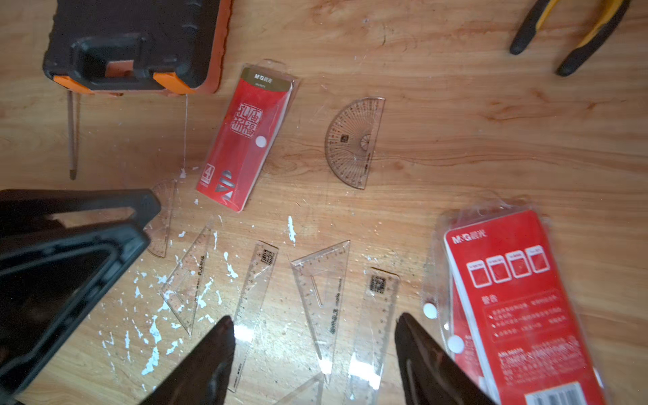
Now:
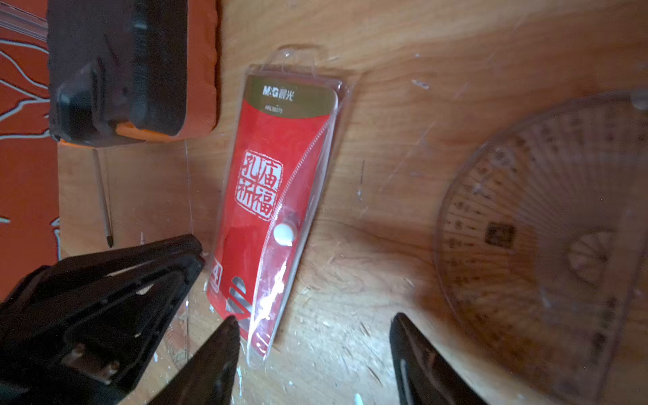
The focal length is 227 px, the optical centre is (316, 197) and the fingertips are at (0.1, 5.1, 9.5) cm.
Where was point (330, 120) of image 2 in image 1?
[288, 94]
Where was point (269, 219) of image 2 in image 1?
[251, 137]
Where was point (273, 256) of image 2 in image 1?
[252, 154]
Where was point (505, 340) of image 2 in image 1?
[344, 173]
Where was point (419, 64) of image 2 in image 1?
[324, 79]
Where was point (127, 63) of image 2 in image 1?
[180, 41]
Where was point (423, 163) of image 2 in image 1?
[323, 115]
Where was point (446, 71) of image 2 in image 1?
[333, 83]
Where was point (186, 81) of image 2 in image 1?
[209, 60]
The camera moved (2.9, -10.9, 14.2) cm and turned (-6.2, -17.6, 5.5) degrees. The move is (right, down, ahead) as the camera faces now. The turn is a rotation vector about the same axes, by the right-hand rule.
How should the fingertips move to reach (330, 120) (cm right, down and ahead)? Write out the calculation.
In image 1: (288, 94)
Lens distortion: small, but non-square pixels can throw off triangulation
Depth by eye ≈ 11.9 cm
Right of the camera ≈ 0.7 cm
Down from the camera ≈ -3.7 cm
From the fingertips = (right, down, depth) - fingertips = (0.7, -3.7, 11.9) - (0.1, 5.1, 9.5) = (0.6, -8.8, 2.4) cm
Would the fingertips close on that exact spot? no
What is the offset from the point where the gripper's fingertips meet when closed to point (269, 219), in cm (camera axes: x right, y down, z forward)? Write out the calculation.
In image 1: (251, 137)
Lens distortion: small, but non-square pixels can throw off triangulation
Depth by eye ≈ 13.9 cm
Right of the camera = (x - centre x) · depth / focal length = (269 - 316) · 13.9 / 227 = -2.9 cm
Down from the camera = (y - centre y) · depth / focal length = (219 - 197) · 13.9 / 227 = 1.3 cm
From the fingertips = (right, down, depth) - fingertips = (-2.9, 1.3, 13.9) - (0.1, 5.1, 9.5) = (-3.0, -3.8, 4.4) cm
Would the fingertips close on that exact spot? no
